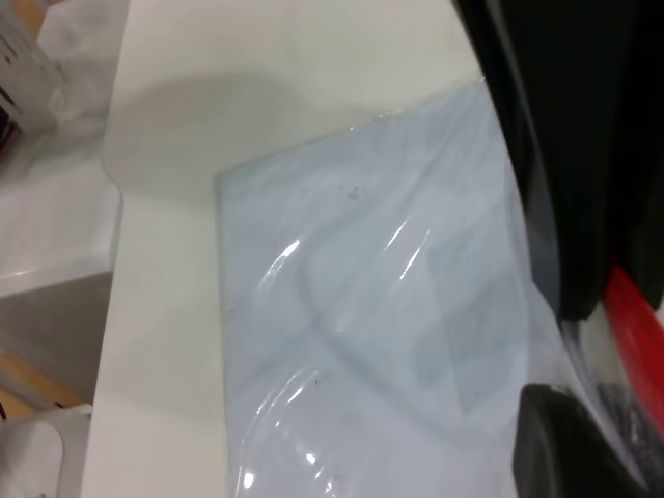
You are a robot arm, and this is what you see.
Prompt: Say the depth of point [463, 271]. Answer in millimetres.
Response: 307 mm.

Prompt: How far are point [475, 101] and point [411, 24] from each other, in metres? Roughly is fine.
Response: 0.09 m.

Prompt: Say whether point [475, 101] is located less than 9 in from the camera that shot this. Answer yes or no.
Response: No.

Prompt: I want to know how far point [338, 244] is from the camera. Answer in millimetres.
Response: 337 mm.

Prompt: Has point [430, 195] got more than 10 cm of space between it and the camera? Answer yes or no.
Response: Yes.

